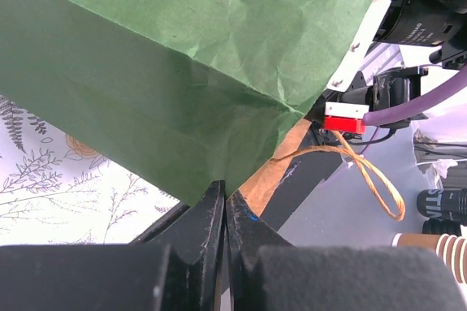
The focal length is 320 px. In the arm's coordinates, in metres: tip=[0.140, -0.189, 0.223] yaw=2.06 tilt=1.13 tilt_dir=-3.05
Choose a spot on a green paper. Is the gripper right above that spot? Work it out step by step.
Green paper: pixel (177, 59)
Going straight down, the gripper lands at: (90, 186)
Offset right in the picture ≈ -0.038 m (as if seen from straight overhead; perspective puts the point's pixel right of the landing spot)
Offset up in the picture ≈ 0.048 m
Picture right, in the arm's axes = (cos(yaw), sin(yaw)) = (cos(2.06), sin(2.06)) = (-0.470, 0.883)
Picture up, in the arm's axes = (-sin(yaw), cos(yaw)) = (-0.883, -0.470)
Move = offset right · picture right + offset up · picture up = -0.038 · (-0.470, 0.883) + 0.048 · (-0.883, -0.470) = (-0.025, -0.056) m
Target = tip + move = (0.140, -0.189) + (-0.025, -0.056) = (0.115, -0.245) m
Length of the move = √((-0.025)² + (-0.056)²) = 0.061 m
Lined up (within 0.02 m)? 0.061 ≥ 0.02, so no
